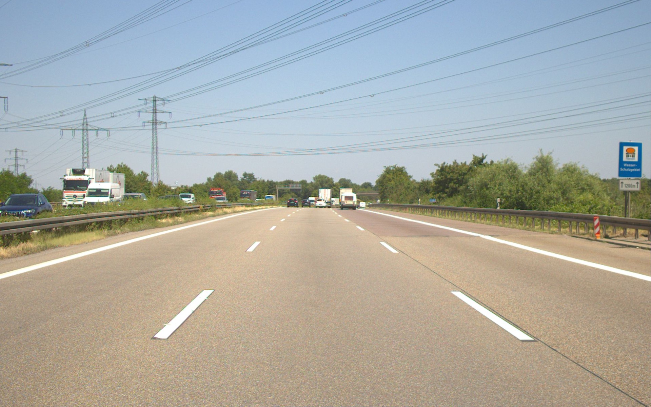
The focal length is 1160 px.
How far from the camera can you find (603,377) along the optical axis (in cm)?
962

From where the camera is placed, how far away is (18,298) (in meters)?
16.2

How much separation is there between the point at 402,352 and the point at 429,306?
464cm

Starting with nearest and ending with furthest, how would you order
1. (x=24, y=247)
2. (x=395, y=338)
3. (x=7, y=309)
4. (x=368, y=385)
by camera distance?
(x=368, y=385) < (x=395, y=338) < (x=7, y=309) < (x=24, y=247)

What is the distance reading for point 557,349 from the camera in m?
11.3

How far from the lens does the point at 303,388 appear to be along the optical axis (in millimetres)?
9027

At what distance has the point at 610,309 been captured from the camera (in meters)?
15.2

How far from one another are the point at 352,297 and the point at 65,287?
178 inches

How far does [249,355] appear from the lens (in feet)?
35.2

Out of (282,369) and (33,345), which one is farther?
(33,345)

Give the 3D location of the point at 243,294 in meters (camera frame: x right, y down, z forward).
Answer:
(-1.17, 1.38, 17.06)

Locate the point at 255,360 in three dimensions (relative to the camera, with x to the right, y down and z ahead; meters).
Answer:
(-0.61, 1.43, 10.42)

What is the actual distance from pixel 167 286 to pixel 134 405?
10032mm

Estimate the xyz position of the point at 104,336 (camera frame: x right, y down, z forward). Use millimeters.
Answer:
(-2259, 1408, 11984)

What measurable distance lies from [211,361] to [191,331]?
80.2 inches

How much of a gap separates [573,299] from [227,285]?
5.47 metres

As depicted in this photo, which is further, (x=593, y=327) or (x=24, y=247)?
(x=24, y=247)

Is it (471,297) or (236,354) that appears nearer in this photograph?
(236,354)

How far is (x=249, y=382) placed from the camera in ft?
30.7

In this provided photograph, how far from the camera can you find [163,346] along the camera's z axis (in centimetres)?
1129

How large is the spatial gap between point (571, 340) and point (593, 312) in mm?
2873

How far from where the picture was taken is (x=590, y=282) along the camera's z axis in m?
19.7

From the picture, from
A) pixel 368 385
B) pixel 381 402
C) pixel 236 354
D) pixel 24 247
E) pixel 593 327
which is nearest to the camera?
pixel 381 402
